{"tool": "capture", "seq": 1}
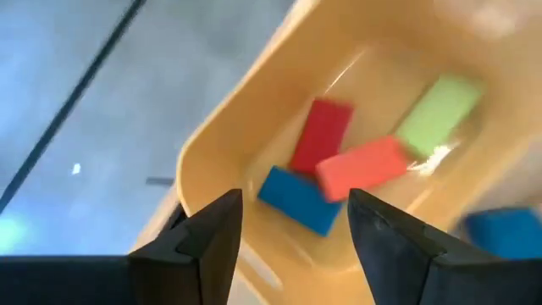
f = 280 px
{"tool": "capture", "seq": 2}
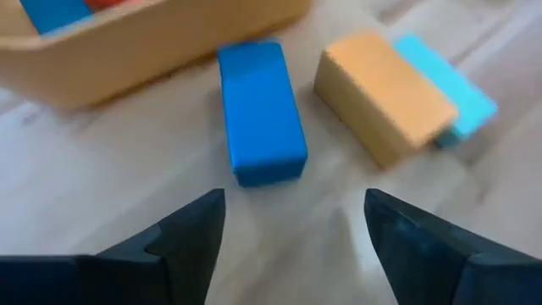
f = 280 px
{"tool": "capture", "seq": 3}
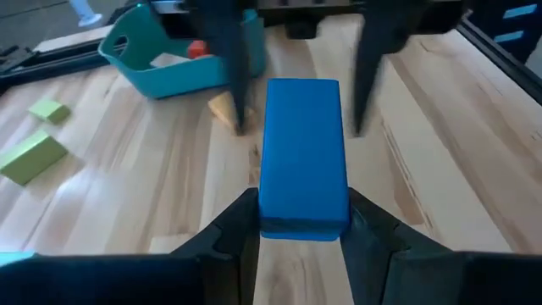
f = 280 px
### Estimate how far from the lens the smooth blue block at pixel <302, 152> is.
approximately 9.8 centimeters

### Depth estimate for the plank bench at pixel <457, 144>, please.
approximately 23.5 centimeters

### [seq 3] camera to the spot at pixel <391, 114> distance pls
approximately 27.2 centimeters

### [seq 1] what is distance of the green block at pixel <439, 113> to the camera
approximately 18.8 centimeters

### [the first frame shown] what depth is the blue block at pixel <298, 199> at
approximately 20.1 centimeters

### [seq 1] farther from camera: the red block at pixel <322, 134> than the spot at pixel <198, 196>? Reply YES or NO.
YES

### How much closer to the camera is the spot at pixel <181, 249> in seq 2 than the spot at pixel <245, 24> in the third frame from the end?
101.9 centimeters

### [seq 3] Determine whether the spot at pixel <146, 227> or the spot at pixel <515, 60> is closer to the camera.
the spot at pixel <146, 227>

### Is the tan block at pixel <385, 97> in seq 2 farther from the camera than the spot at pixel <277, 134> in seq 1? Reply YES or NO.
NO

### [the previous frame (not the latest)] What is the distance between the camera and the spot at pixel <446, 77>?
approximately 13.7 centimeters

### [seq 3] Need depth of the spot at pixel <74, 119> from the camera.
approximately 38.7 centimeters

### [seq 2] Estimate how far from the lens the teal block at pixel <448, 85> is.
approximately 13.5 centimeters

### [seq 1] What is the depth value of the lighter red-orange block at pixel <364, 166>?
approximately 18.7 centimeters

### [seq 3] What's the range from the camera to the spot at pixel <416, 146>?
approximately 24.3 centimeters

